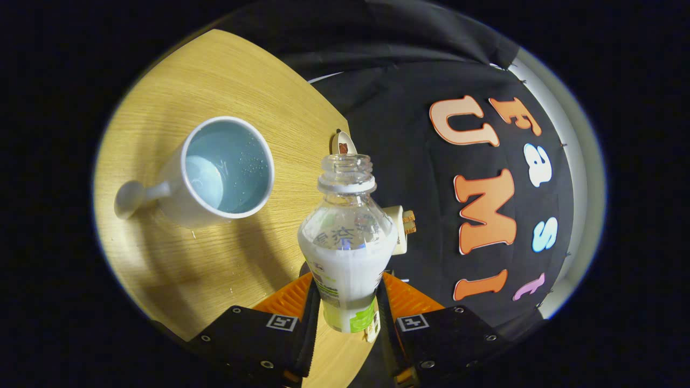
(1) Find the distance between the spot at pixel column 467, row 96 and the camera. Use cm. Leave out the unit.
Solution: 59.9
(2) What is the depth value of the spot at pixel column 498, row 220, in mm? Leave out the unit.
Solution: 556
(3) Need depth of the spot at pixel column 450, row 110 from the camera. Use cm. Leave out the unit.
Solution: 63.7
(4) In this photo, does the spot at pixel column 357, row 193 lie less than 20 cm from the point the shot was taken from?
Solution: yes
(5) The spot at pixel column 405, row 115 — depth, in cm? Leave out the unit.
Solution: 71.0
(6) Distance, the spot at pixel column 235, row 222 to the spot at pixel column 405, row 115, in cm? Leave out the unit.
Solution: 82.7
